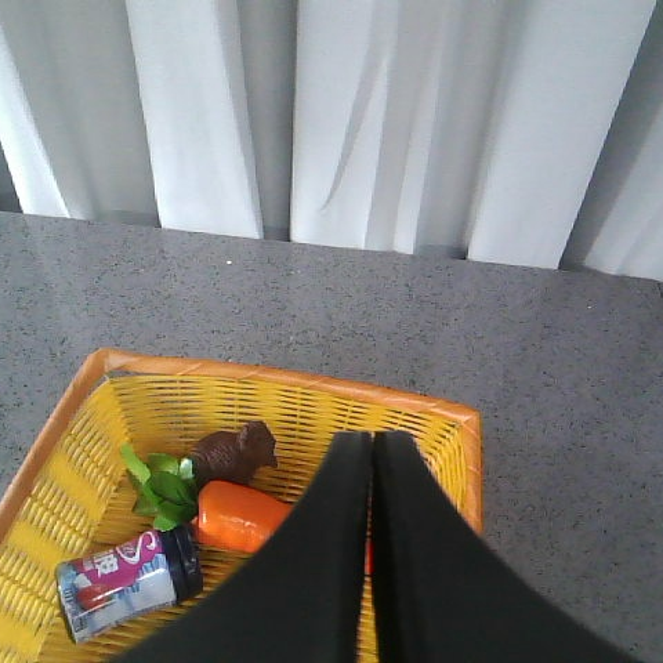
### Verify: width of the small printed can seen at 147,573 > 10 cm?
no

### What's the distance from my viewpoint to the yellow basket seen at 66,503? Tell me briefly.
45 cm.

